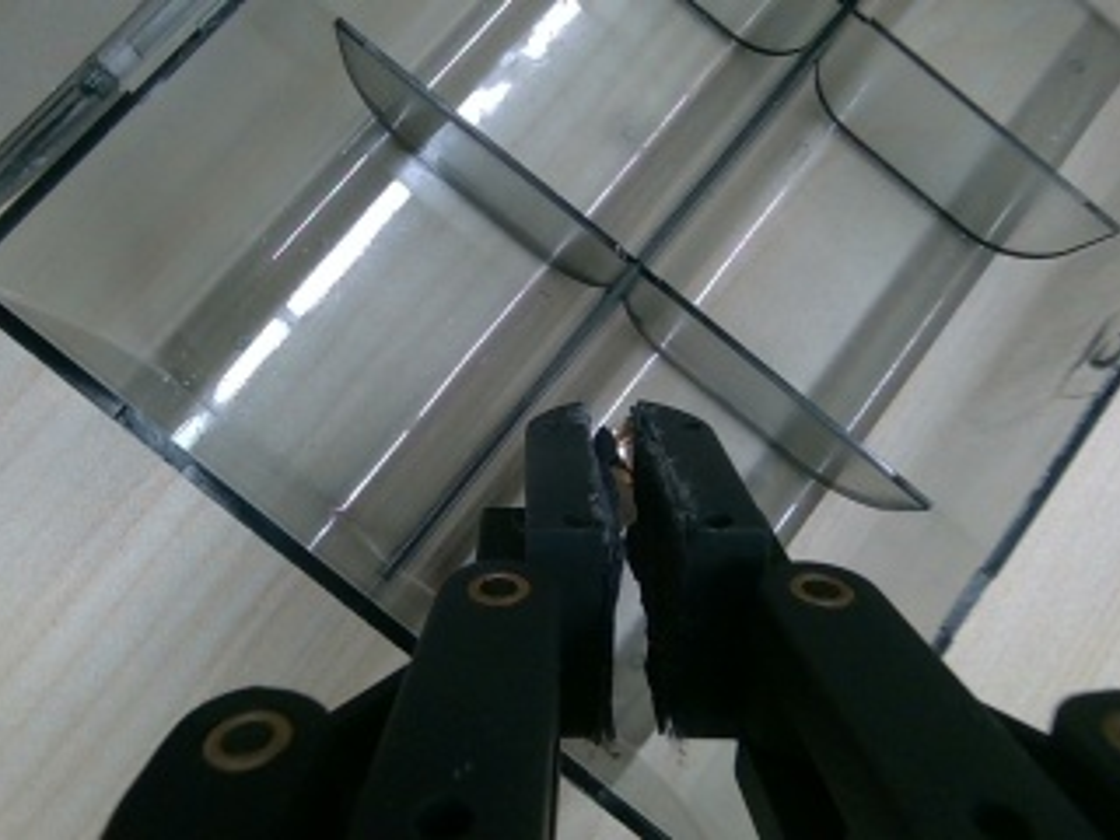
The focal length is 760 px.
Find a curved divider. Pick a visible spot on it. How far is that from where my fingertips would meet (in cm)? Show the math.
Where the fingertips would meet: at (611, 470), depth ≈ 11.4 cm
Curved divider: at (533, 215), depth ≈ 12.8 cm
Forward = object depth - fingertip depth = 12.8 - 11.4 = 1.4 cm
Right of the fingertips ≈ -1.2 cm
Down from the fingertips ≈ -4.2 cm
Straight-line distance = sqrt(forward^2 + right^2 + down^2) = sqrt(1.4^2 + (-1.2)^2 + (-4.2)^2) = 4.6 cm
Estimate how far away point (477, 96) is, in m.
0.14
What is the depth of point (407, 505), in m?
0.13
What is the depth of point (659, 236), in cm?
14.4
